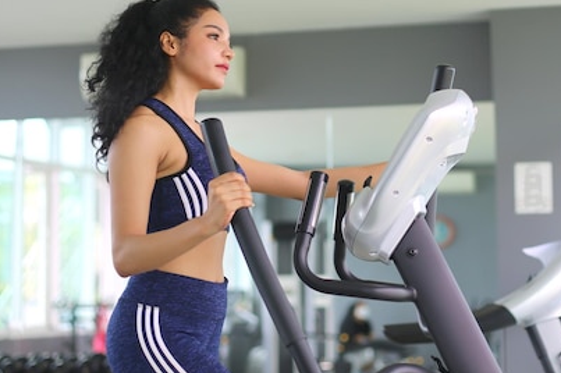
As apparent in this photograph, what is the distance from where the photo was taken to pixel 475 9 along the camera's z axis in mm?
5766

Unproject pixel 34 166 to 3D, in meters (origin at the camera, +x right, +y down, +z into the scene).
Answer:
(-1.59, -0.13, 7.12)

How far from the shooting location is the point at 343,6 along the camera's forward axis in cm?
571

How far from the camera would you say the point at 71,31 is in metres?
6.26

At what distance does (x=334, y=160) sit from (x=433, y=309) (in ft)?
15.7

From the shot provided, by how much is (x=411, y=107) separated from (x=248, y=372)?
174cm

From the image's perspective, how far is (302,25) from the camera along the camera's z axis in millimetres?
6191

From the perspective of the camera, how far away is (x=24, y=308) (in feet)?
23.4

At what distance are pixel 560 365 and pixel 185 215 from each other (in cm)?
152

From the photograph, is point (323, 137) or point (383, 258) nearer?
point (383, 258)

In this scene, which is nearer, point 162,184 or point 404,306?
point 162,184

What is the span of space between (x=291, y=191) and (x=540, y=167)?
3.77m

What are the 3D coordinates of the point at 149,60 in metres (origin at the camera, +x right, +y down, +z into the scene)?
(-0.23, -0.22, 1.93)

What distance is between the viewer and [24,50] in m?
6.74

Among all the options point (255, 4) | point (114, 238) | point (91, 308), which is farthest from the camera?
point (91, 308)

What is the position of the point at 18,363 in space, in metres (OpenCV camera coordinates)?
(-1.53, 1.03, 6.45)

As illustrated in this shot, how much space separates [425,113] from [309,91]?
16.1ft

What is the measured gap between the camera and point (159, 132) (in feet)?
5.98

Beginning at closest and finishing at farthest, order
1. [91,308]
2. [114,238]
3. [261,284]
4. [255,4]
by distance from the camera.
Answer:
1. [261,284]
2. [114,238]
3. [255,4]
4. [91,308]

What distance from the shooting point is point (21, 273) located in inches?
283

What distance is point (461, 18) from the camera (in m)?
6.03

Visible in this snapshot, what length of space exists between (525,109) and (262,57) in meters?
1.57
